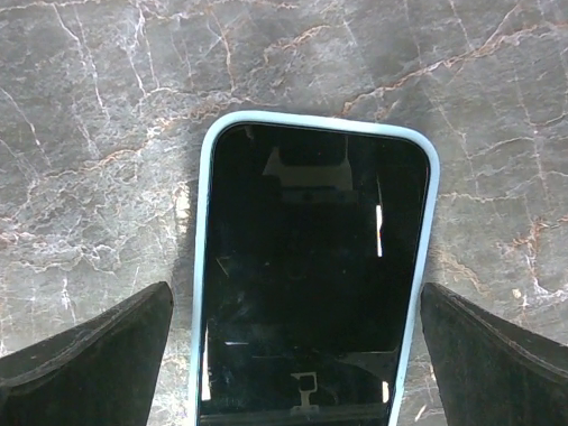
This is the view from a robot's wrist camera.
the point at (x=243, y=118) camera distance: 0.138 m
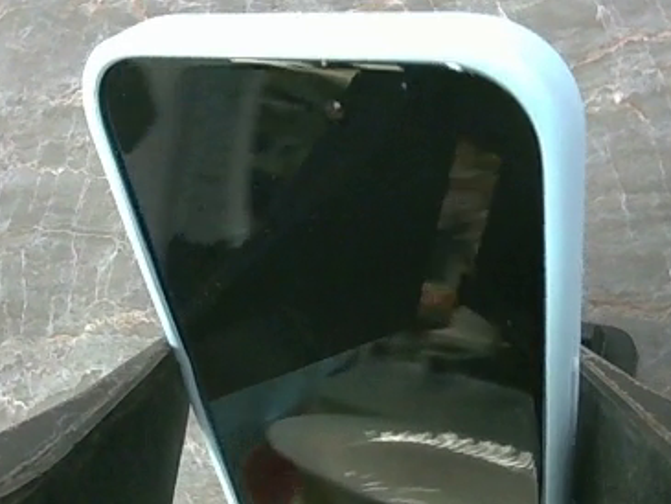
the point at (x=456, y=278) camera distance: 0.091 m
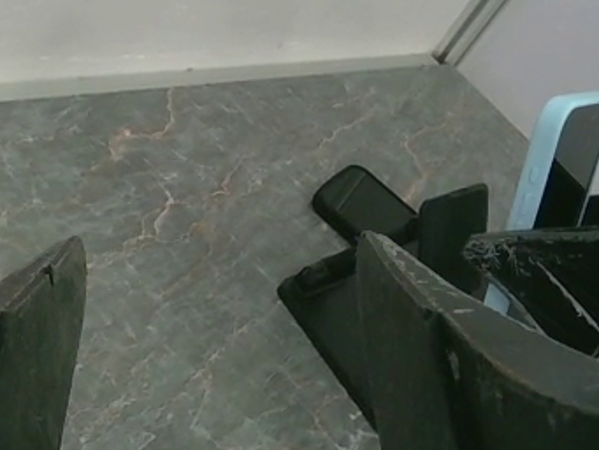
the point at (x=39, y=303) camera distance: 0.109 m
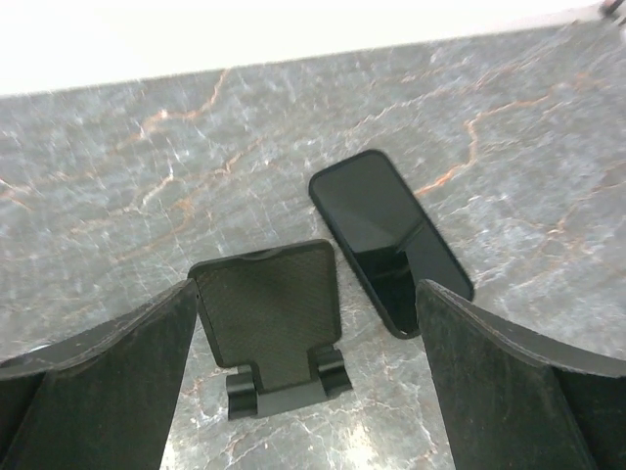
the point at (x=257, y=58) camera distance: 0.374 m
